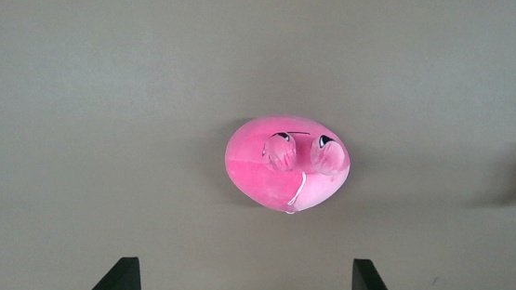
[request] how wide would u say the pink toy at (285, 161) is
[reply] About 18 cm across.
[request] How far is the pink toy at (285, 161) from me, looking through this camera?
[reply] That's 46 cm.
